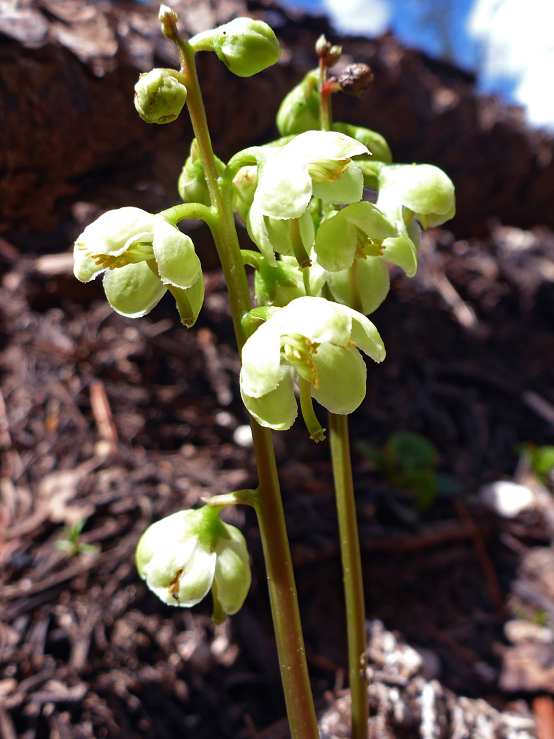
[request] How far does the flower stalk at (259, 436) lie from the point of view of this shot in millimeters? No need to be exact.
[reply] About 76 millimetres
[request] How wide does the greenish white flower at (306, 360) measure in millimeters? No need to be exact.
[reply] About 13 millimetres
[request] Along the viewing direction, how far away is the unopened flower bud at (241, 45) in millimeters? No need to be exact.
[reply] About 74 millimetres
